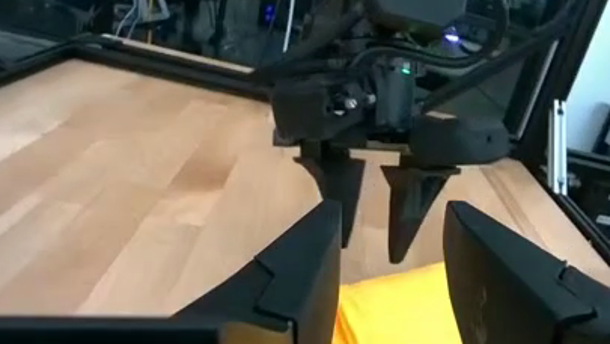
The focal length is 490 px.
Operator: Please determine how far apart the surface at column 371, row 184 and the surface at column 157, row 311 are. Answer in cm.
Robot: About 30.1 cm apart.
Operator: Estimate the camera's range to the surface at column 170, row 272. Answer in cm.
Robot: Approximately 36.5 cm.
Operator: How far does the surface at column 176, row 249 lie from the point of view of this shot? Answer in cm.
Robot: It's about 38.9 cm away.
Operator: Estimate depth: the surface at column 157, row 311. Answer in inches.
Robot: Roughly 12.9 in.
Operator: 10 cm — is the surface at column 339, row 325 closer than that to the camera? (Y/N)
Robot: N
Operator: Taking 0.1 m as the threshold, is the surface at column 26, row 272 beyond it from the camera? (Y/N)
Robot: Y
